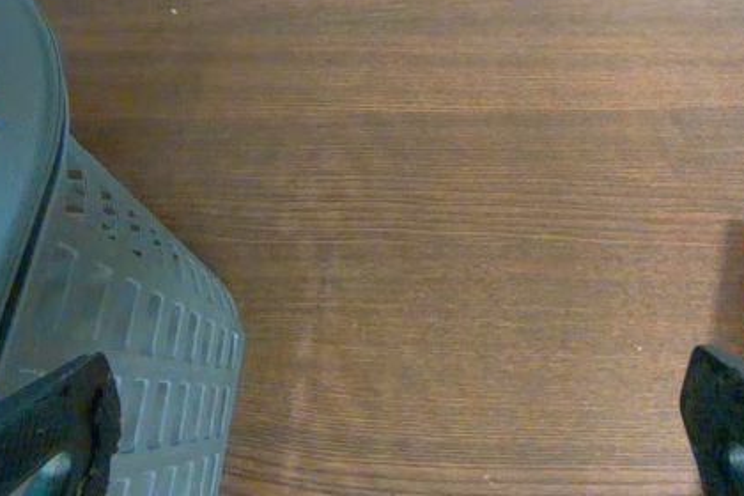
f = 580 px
Input: What's the approach-axis offset to the grey perforated basket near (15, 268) from the fingertips?
[a] 2.8 centimeters
[b] 4.6 centimeters
[c] 7.5 centimeters
[d] 12.4 centimeters
Output: b
Input: Is the closest approach of the TCP's axis to the grey perforated basket within 5 centimeters?
[a] No
[b] Yes
Output: a
